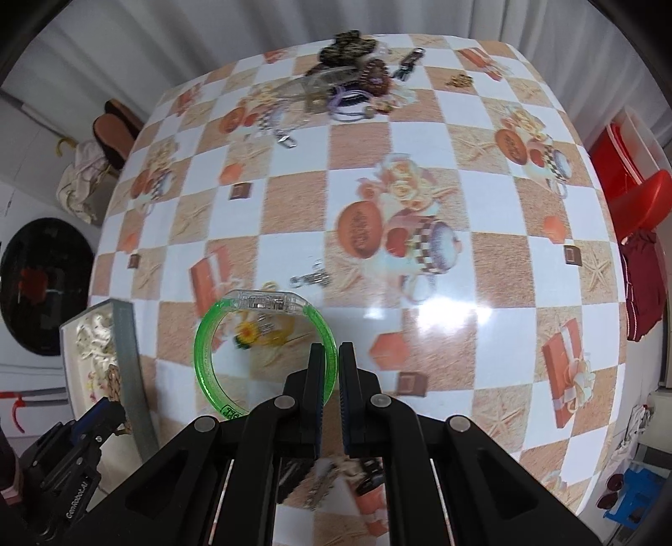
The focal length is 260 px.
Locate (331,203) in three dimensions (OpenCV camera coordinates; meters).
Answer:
(0.002, -0.075, 0.228)

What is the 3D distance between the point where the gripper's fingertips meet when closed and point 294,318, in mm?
90

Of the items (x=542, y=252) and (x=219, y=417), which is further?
(x=219, y=417)

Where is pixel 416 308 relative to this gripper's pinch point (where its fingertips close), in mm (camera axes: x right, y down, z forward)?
(68, -19, 67)

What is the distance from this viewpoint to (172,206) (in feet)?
0.89

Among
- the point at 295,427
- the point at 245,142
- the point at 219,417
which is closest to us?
the point at 295,427

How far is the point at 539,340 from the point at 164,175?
1.584 ft

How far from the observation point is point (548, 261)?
176mm

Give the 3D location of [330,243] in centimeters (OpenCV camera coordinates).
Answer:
(0.1, -3.7, 22.1)

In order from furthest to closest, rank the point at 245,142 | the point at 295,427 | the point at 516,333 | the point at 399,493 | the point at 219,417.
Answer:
the point at 245,142, the point at 219,417, the point at 516,333, the point at 295,427, the point at 399,493

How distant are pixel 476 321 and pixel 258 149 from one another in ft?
0.93

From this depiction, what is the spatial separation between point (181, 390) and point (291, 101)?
366 mm

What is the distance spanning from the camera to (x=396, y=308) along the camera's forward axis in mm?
200

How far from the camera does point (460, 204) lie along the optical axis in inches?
8.00

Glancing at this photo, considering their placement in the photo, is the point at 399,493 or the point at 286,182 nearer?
the point at 399,493

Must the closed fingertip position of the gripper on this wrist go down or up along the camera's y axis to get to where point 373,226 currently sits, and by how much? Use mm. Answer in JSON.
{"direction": "up", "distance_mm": 88}

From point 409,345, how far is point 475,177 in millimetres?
170

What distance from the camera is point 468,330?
0.605 feet

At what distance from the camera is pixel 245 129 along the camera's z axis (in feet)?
0.90

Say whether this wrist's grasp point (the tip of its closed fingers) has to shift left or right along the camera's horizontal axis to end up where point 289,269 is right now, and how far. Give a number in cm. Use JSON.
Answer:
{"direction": "left", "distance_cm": 3.6}

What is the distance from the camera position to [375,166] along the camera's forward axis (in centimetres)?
22.7

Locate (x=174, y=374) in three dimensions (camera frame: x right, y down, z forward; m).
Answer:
(-0.165, 0.094, 0.230)

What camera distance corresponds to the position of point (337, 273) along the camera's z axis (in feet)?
0.70

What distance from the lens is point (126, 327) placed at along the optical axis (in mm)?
237

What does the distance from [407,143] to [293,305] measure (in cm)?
20.7

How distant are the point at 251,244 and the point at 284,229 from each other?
35 millimetres
